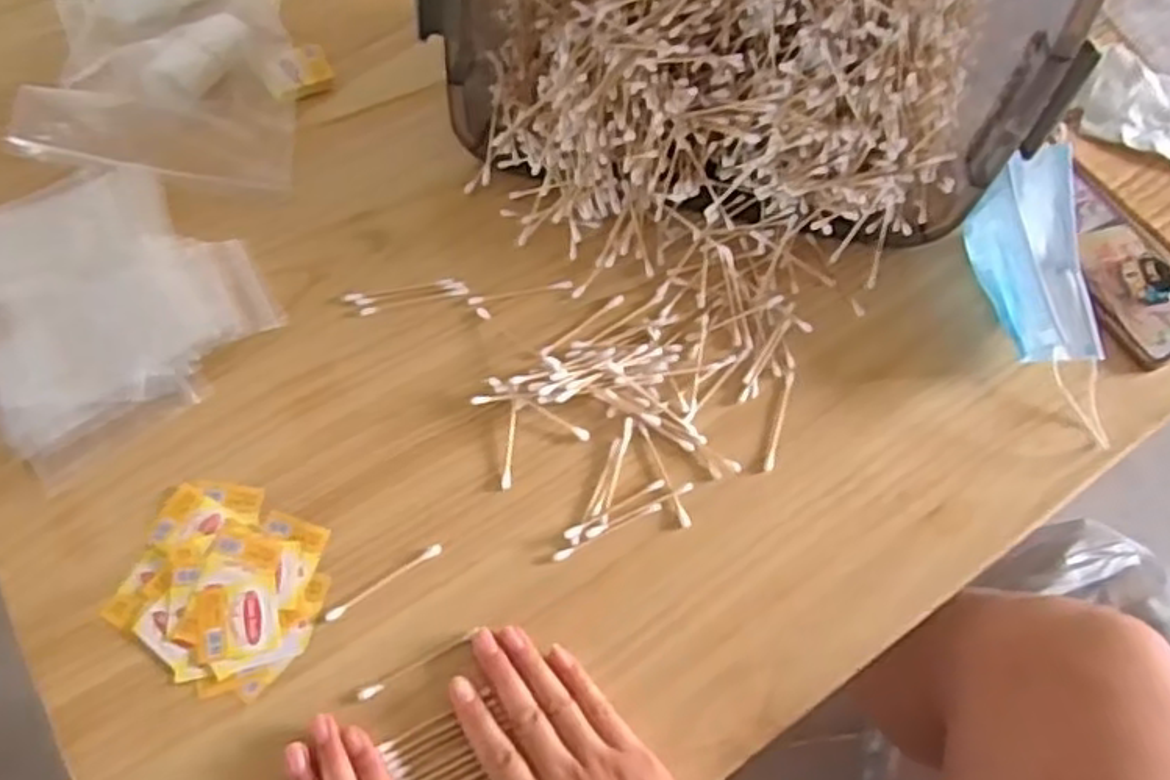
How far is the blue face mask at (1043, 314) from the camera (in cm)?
64.3
